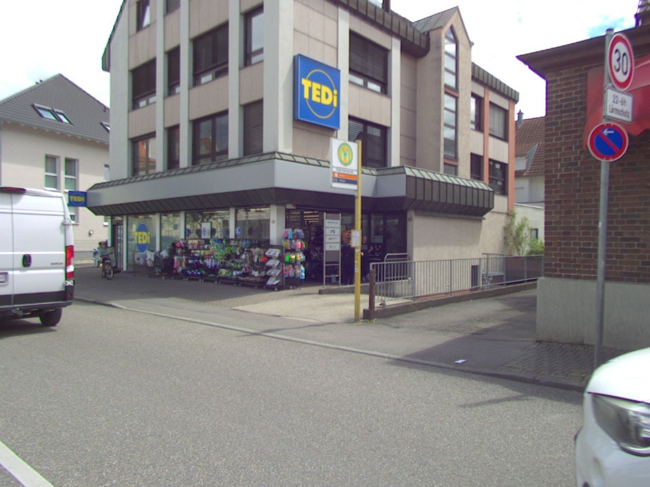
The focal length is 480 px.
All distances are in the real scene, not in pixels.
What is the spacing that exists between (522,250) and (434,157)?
10.3 m

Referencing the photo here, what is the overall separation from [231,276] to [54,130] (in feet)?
70.0

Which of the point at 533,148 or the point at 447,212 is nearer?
the point at 447,212

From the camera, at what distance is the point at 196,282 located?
17.3 meters

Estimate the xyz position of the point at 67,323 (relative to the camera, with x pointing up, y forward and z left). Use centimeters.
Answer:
(-142, 888, 470)

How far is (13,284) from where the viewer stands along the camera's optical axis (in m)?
7.74

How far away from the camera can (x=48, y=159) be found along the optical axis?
1203 inches

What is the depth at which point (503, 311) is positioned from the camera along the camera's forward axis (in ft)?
35.4

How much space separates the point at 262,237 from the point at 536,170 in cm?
3026

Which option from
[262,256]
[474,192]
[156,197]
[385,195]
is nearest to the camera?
[262,256]

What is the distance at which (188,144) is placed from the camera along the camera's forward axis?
18.6m

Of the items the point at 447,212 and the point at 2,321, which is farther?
the point at 447,212

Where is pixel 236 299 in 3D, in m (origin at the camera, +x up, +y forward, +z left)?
(-1.49, 13.31, 2.44)

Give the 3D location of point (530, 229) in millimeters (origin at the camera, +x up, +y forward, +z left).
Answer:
(802, 27705, -11963)

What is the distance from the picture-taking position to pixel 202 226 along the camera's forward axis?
17.8m

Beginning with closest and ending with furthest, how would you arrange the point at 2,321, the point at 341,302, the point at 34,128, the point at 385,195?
the point at 2,321 → the point at 341,302 → the point at 385,195 → the point at 34,128

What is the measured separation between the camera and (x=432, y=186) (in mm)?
17133

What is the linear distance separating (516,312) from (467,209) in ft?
31.1

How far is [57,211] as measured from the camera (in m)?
8.24

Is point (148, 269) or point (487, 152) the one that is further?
point (487, 152)

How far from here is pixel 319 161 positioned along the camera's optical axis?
1520cm

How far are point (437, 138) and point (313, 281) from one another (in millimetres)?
8426

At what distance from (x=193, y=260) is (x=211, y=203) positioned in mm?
2641
